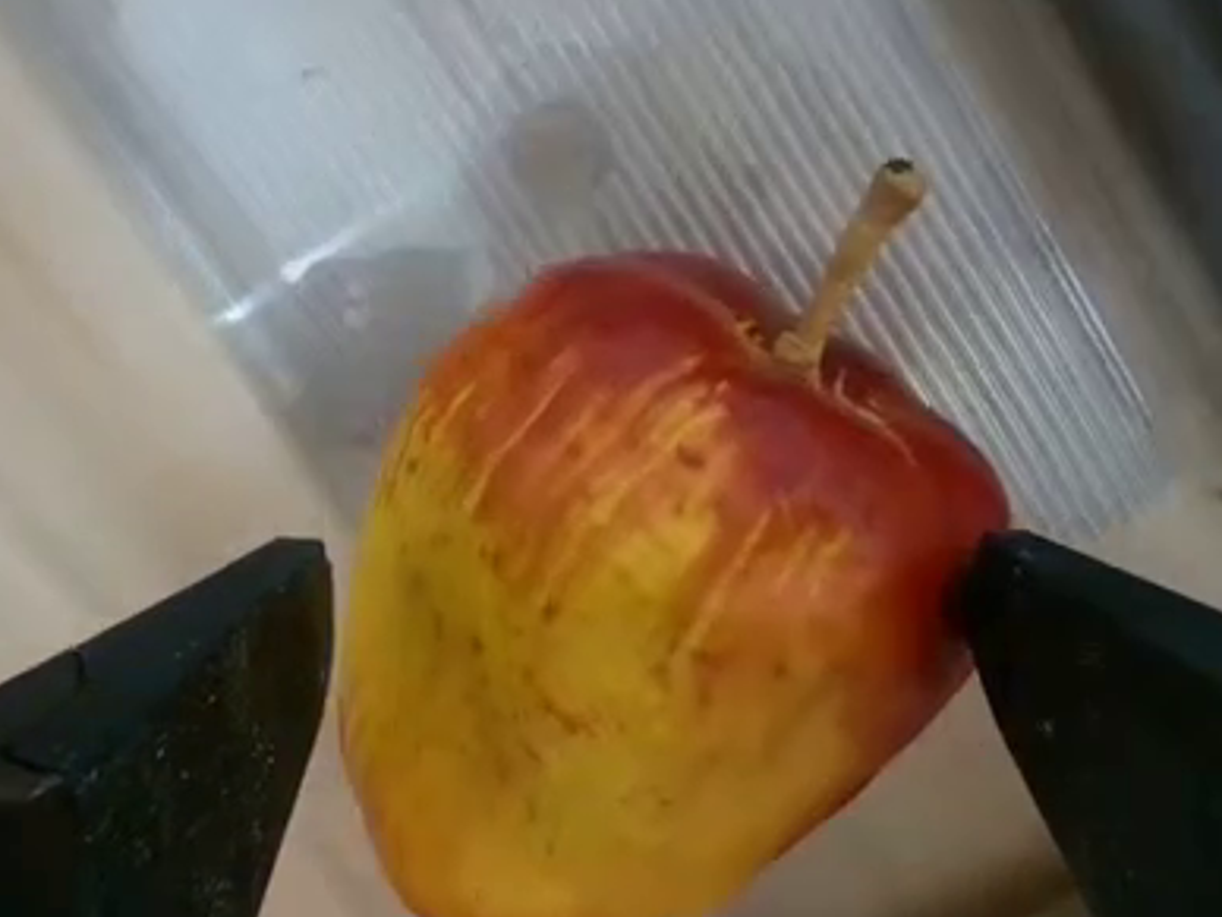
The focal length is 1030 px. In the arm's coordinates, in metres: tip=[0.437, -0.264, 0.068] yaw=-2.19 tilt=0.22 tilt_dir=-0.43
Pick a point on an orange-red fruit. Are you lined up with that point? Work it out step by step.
Orange-red fruit: pixel (653, 597)
Going straight down, the gripper lands at: (665, 563)
Error right in the picture: about -0.002 m
Error up in the picture: about 0.003 m
Picture right, in the arm's axes = (cos(yaw), sin(yaw)) = (cos(-2.19), sin(-2.19)) = (-0.580, -0.814)
Picture up, in the arm's axes = (-sin(yaw), cos(yaw)) = (0.814, -0.580)
Move = error right * picture right + error up * picture up = -0.002 * (-0.580, -0.814) + 0.003 * (0.814, -0.580) = (0.004, 0.000) m
Target = tip + move = (0.437, -0.264) + (0.004, 0.000) = (0.441, -0.264) m
Length of the move = sqrt(0.004^2 + 0.000^2) = 0.004 m
Lined up (within 0.02 m)? 0.004 < 0.02, so yes
